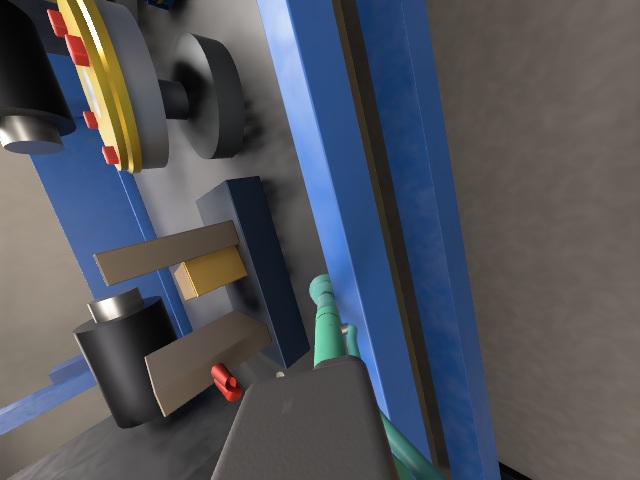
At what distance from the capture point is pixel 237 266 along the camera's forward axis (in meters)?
0.32

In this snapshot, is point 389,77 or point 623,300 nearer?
point 389,77

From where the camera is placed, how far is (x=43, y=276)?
7.634 ft

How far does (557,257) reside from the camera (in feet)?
2.47

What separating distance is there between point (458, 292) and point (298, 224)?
542 mm

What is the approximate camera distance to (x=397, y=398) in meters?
0.21

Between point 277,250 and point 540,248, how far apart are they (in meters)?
0.93

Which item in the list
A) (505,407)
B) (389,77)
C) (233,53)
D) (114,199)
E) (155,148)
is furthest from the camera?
(114,199)

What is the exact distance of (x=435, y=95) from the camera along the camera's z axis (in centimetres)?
57.6

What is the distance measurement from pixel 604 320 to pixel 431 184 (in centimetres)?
76.8

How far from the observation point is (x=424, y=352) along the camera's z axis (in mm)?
1240

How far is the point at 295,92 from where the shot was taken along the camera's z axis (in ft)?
0.53

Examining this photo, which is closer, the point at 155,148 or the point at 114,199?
the point at 155,148

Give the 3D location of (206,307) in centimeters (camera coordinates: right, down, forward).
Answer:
(-41.7, 24.8, 83.2)

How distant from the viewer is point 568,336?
31.19 inches

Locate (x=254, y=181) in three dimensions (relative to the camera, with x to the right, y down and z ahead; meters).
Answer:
(-0.090, -0.081, 0.313)

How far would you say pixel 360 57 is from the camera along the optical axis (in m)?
1.01

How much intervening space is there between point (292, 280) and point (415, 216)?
1.313 ft

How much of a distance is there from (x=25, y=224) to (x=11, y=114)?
2947mm

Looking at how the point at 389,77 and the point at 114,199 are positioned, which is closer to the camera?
the point at 389,77

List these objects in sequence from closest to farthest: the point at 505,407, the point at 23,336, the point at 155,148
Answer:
1. the point at 155,148
2. the point at 505,407
3. the point at 23,336

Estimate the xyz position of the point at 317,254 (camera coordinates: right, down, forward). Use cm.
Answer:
(-0.3, 1.8, 28.0)

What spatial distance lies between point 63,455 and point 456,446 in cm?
110.1
